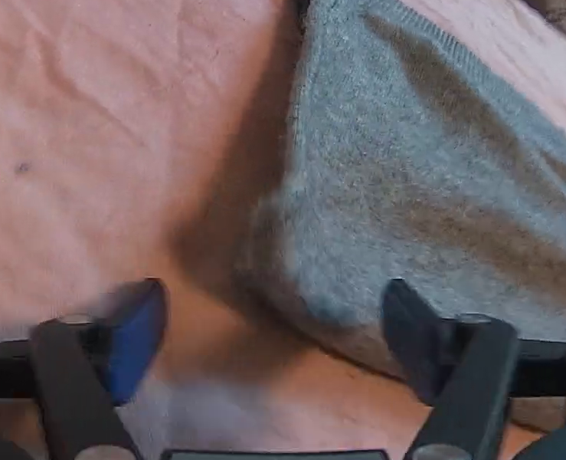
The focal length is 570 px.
1. How far away does the spot at pixel (413, 323) sit from the point where this was shot? No need to be exact.
0.12m
2. depth from camera for the spot at pixel (39, 12)
No need to be exact.
0.19m
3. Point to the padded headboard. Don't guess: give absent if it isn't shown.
absent
4. Give a pixel on a small grey knitted garment, and its distance along the optical axis in meters. Don't guess: give absent if it isn't shown.
(444, 173), 0.24m
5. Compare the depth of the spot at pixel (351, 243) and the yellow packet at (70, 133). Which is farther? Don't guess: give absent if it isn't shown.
absent
